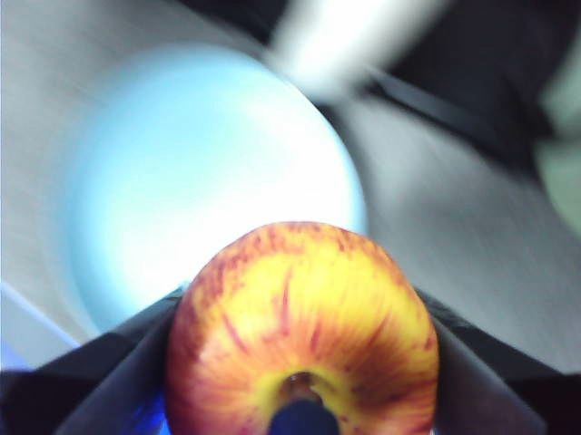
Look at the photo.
(1) Which is closest to the camera between the apple at (301, 332) and the surface at (328, 54)?
Solution: the apple at (301, 332)
(2) What depth does the camera see the surface at (135, 376) at? Measure in cm.
Solution: approximately 9.2 centimeters
(3) Depth estimate for the surface at (309, 216), please. Measure in cm.
Solution: approximately 26.2 centimeters
(4) For this image, determine the depth of the surface at (430, 38). Measure in cm.
Solution: approximately 25.9 centimeters
(5) What's the depth to the surface at (259, 207)? Measure in cm.
Solution: approximately 26.9 centimeters
(6) Range to the surface at (316, 381)? Measure in cm.
Solution: approximately 9.0 centimeters
(7) Please estimate how far the surface at (135, 376) lies from the apple at (301, 332). Measure in cm.
Solution: approximately 3.9 centimeters
